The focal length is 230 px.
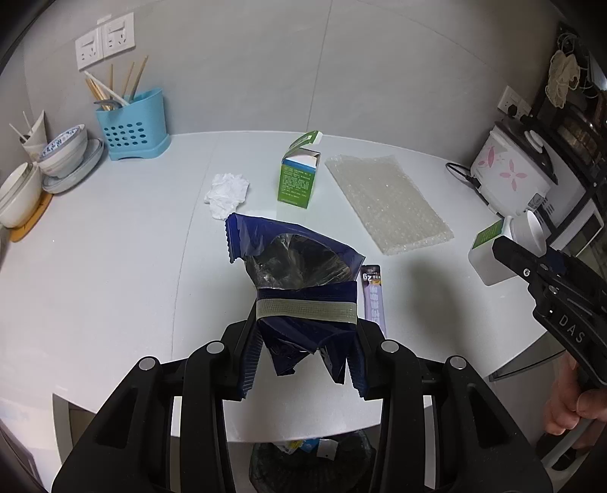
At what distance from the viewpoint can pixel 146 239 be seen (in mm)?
277

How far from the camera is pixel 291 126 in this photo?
0.472 m

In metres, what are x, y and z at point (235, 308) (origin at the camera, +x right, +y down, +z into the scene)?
(-0.073, 0.065, 0.246)

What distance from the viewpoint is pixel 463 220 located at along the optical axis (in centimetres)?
40.6

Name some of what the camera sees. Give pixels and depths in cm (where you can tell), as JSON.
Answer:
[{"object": "open green-and-white cardboard carton", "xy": [298, 176], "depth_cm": 30.1}, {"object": "blue perforated plastic utensil holder", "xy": [132, 128], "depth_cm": 32.1}, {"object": "crumpled dark-blue foil snack wrapper", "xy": [299, 265], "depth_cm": 9.4}, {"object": "lilac sachet strip", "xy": [374, 292], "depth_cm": 27.4}, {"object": "crumpled white tissue", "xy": [227, 193], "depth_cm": 31.1}, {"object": "black-lined trash bin", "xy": [311, 455]}]

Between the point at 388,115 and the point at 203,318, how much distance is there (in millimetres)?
546

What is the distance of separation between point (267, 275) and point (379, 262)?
24.7 cm

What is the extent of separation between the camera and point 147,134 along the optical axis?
0.342 meters

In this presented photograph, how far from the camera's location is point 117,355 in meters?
0.183

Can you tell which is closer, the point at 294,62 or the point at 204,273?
the point at 204,273

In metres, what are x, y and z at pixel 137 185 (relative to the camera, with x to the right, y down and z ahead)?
(-0.295, -0.116, 0.336)

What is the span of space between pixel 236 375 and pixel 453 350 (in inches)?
11.92

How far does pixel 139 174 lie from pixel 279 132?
31.4cm

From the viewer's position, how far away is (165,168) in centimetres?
36.7

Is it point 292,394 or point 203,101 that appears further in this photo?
point 203,101

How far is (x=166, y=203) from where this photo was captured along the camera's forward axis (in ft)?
1.044

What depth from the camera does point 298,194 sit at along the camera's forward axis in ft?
1.076
